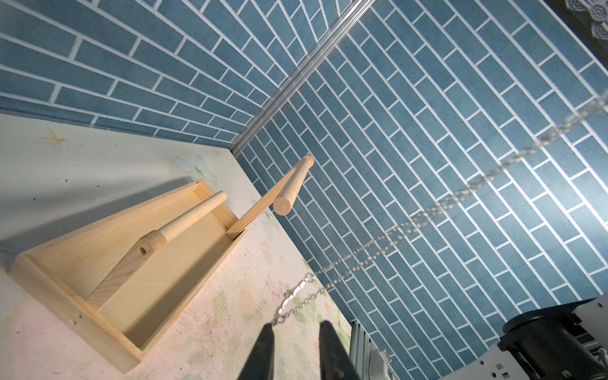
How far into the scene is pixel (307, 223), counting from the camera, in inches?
~30.0 in
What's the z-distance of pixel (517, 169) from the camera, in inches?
~21.6 in
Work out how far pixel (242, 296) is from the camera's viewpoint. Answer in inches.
~16.6 in
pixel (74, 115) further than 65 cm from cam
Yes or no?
no
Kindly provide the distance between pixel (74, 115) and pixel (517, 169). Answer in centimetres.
~97.1 cm
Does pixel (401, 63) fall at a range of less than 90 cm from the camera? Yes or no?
yes
